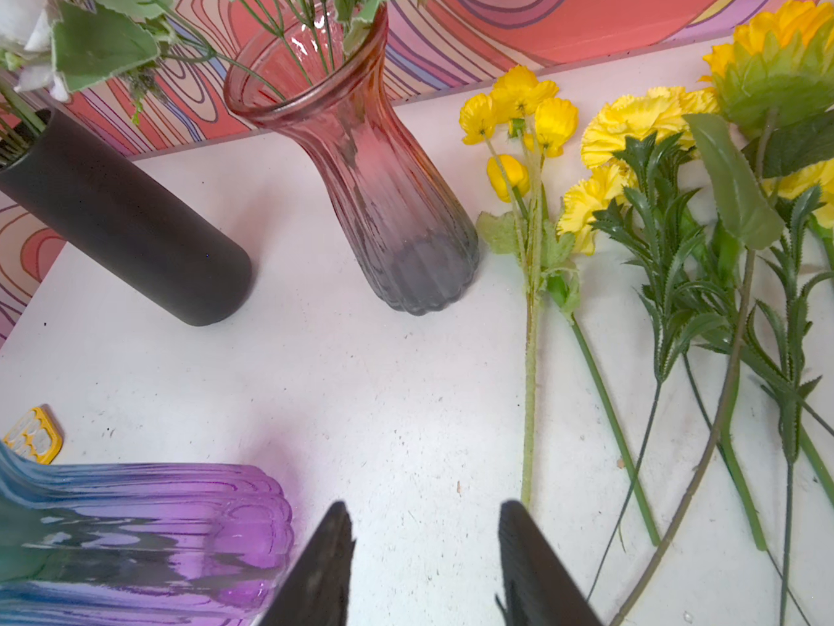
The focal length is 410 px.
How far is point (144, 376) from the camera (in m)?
0.462
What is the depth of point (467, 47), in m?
0.505
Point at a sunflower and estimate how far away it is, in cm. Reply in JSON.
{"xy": [792, 58], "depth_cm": 24.7}
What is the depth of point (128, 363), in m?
0.481
